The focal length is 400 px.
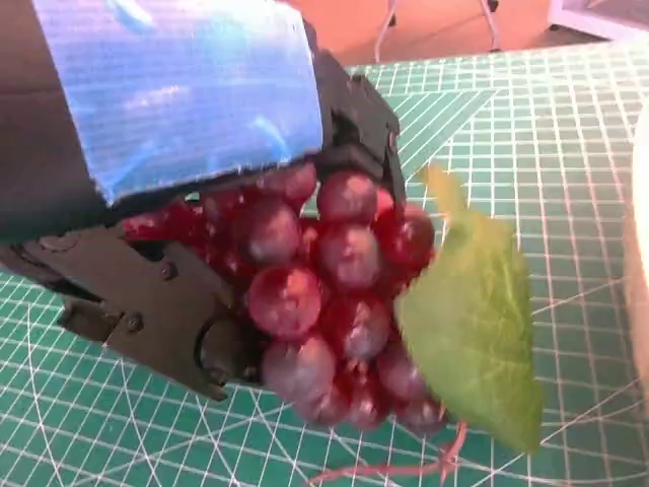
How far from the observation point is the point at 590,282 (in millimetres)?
150

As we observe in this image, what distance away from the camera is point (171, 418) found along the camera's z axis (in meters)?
0.153

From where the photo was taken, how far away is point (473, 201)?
0.623 ft

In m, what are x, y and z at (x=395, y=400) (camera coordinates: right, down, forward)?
(0.021, 0.043, 0.112)

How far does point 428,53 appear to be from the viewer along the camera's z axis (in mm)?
2396

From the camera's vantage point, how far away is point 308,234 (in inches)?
4.26

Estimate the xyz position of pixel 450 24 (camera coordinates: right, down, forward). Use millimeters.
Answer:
(834, -1446, 2577)

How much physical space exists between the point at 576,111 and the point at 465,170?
7.4 centimetres

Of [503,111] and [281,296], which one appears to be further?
[503,111]

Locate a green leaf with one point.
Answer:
[472, 314]

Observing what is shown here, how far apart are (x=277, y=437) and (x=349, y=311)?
0.065m

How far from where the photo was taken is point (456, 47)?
7.769ft

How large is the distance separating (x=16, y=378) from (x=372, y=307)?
18.0 centimetres

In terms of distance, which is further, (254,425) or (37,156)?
(254,425)

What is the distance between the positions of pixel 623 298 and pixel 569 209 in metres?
0.047

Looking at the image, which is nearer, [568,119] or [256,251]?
[256,251]

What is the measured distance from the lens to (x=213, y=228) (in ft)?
0.340

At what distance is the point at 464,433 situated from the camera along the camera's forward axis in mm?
126
